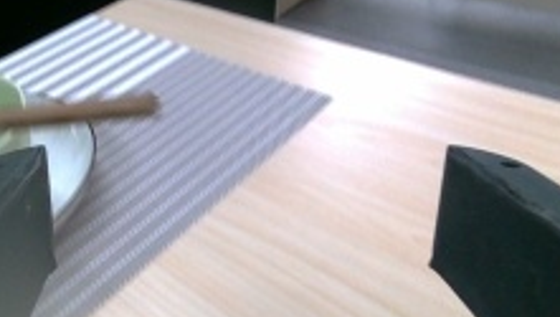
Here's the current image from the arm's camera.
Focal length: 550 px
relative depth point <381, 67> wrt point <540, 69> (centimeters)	-119
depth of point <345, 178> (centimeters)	36
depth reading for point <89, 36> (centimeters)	53
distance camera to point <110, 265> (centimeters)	31
